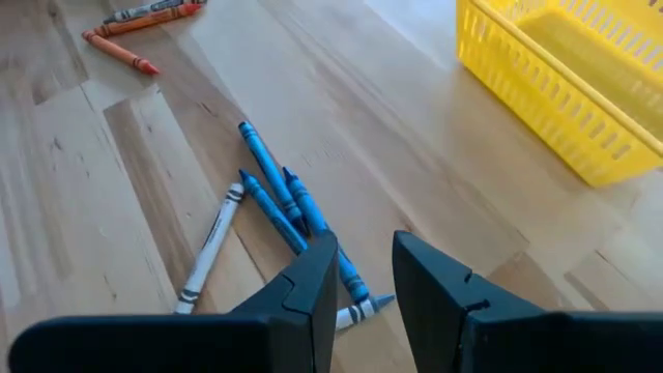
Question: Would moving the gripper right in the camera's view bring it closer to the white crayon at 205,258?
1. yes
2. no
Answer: 2. no

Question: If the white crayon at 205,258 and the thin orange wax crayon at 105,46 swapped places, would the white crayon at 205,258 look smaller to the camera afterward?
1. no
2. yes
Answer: 2. yes

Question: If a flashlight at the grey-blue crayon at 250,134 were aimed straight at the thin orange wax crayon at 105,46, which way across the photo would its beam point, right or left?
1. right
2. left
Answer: 2. left

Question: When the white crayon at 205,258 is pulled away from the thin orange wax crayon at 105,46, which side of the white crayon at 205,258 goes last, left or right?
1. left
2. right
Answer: 1. left

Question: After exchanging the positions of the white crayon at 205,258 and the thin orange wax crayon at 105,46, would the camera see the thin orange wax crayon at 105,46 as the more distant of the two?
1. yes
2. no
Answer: 2. no

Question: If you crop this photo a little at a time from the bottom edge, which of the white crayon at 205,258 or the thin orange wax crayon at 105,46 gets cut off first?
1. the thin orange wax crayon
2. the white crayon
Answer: 2. the white crayon

